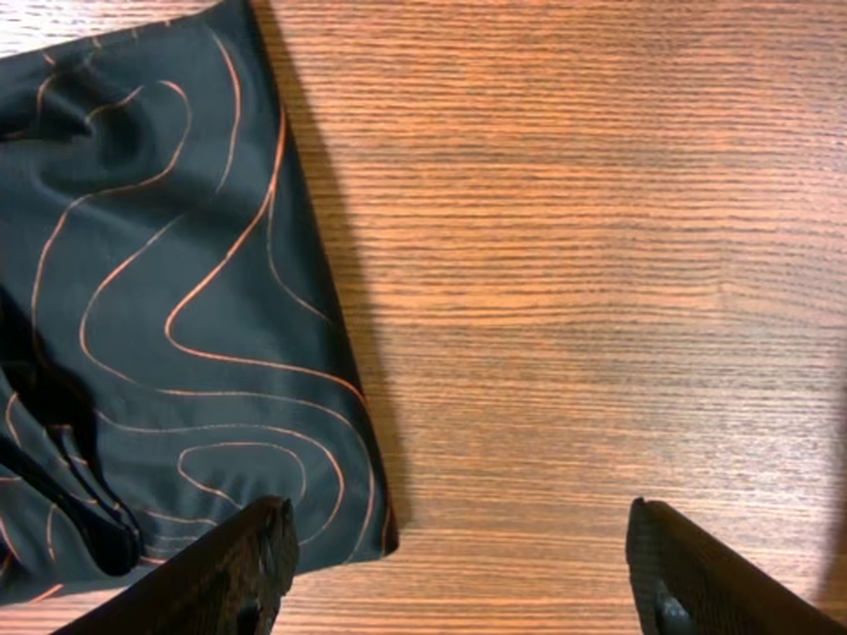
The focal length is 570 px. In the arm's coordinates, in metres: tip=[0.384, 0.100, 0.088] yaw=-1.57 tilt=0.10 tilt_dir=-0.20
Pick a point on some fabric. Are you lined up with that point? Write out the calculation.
Fabric: pixel (131, 385)
Going straight down, the gripper lands at: (456, 322)
Gap right in the picture ≈ -0.114 m
Gap up in the picture ≈ -0.024 m
Picture right, in the arm's axes = (cos(yaw), sin(yaw)) = (cos(-1.57), sin(-1.57)) = (0.001, -1.000)
Picture up, in the arm's axes = (-sin(yaw), cos(yaw)) = (1.000, 0.001)
Move = gap right · picture right + gap up · picture up = -0.114 · (0.001, -1.000) + (-0.024) · (1.000, 0.001) = (-0.024, 0.114) m
Goal = tip + move = (0.384, 0.100) + (-0.024, 0.114) = (0.360, 0.214) m
Distance to move = √((-0.024)² + 0.114²) = 0.116 m
Lined up (within 0.02 m)? 0.116 ≥ 0.02, so no
